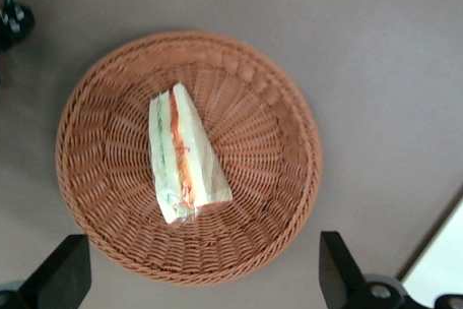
Operator: How wide should I open the fingers to get around the basket (mm)? Format: JSON
Robot: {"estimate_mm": 293}
Operator: What depth does the camera see the basket at (mm)? Format: JSON
Robot: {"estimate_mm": 481}
